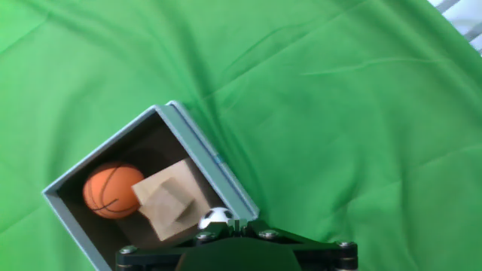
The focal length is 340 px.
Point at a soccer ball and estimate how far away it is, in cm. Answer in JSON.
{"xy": [220, 214], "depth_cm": 29.6}
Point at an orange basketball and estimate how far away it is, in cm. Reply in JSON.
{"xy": [109, 196], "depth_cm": 33.3}
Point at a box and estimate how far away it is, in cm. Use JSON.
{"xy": [161, 138], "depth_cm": 38.5}
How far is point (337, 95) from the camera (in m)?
0.36
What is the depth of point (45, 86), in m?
0.41
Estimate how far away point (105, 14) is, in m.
0.39
